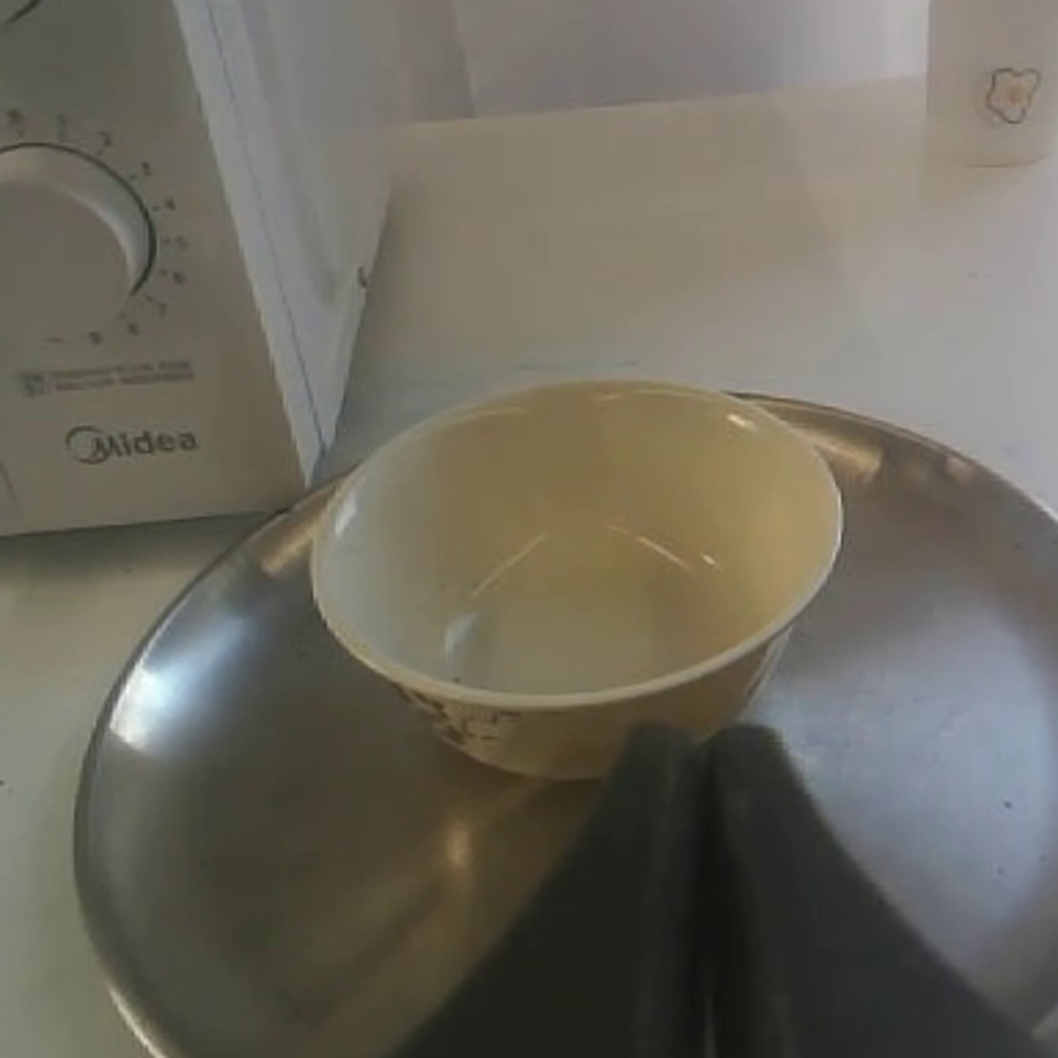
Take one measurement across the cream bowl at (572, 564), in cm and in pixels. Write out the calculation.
True size: about 12.7 cm
Edge pixels: (358, 656), (830, 475)
Size in pixels = sqrt((830 - 358)^2 + (656 - 475)^2) = 506 px
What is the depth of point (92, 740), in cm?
35.4
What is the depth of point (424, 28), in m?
0.846
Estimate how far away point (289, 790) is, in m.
0.344
